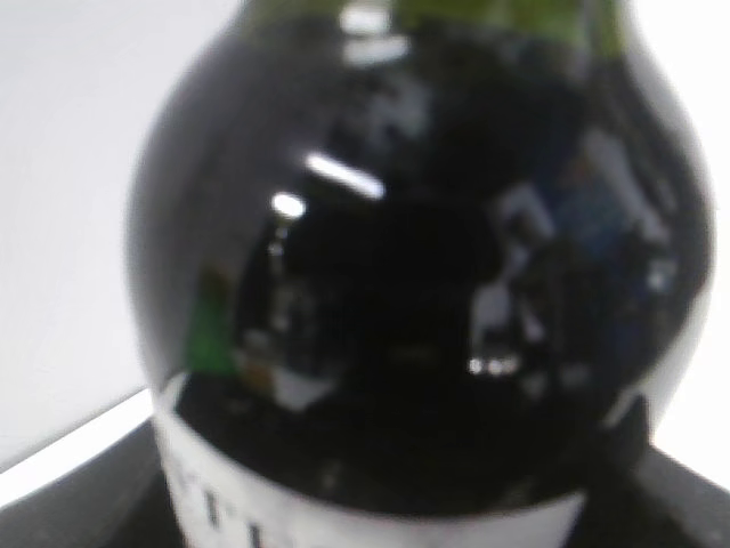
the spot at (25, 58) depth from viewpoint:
23.9 centimeters.
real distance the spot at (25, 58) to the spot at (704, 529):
27.9 centimeters.
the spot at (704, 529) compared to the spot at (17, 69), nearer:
The spot at (704, 529).
